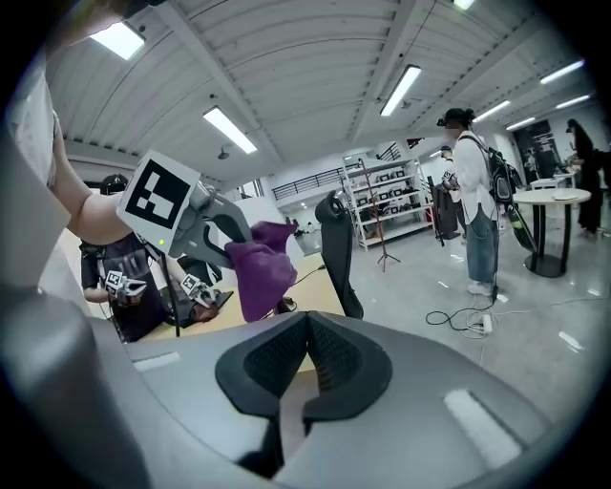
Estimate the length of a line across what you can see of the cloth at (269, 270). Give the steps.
Physical size ≈ 13.5 cm
Opposite edges: (256, 223), (278, 303)
Size in the image = √((278 - 256)² + (303 - 223)²) = 83 px
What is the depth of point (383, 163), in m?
2.806
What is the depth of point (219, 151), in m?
2.235
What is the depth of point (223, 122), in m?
1.280
